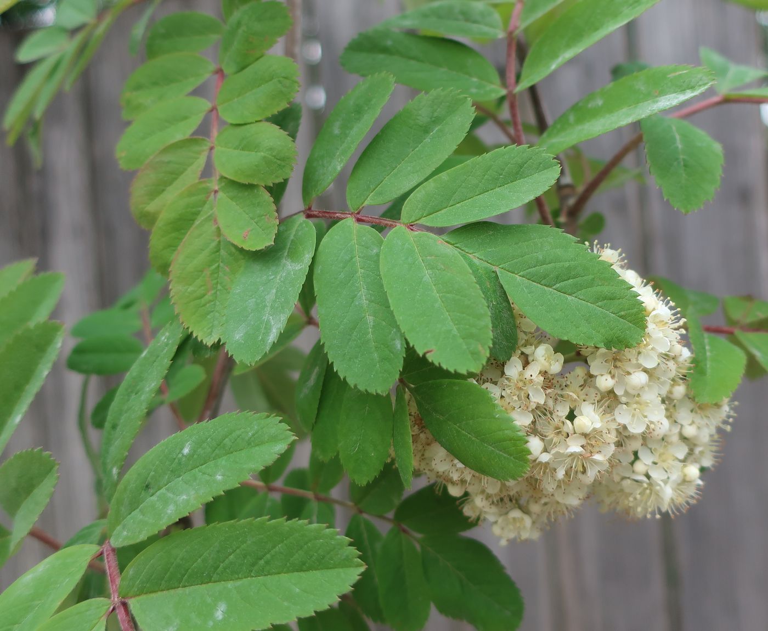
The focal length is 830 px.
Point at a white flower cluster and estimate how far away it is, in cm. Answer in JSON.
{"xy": [591, 426], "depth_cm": 20.9}
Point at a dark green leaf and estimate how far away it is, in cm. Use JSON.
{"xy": [436, 299], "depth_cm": 19.0}
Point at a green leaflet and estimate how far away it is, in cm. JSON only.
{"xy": [240, 579], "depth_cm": 18.7}
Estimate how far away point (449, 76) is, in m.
0.255
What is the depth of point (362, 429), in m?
0.208
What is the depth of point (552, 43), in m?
0.244
